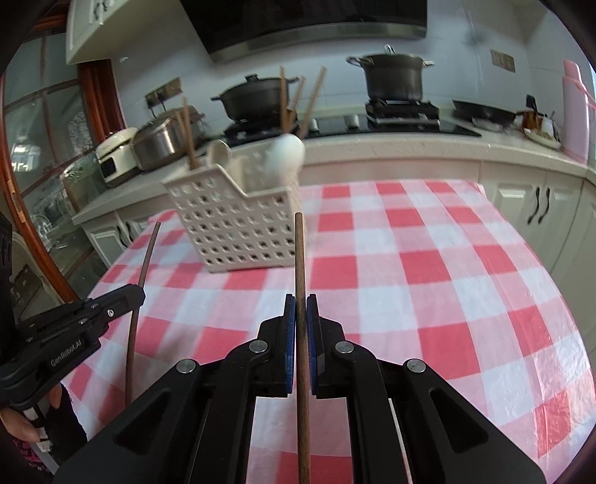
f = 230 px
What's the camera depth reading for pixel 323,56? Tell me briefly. Roughly 0.731 m from the viewpoint.
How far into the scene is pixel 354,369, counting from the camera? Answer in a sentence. That's 0.066 m.
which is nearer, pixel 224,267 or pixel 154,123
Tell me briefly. Should be pixel 224,267.
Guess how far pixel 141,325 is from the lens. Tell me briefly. Roughly 0.250 m.
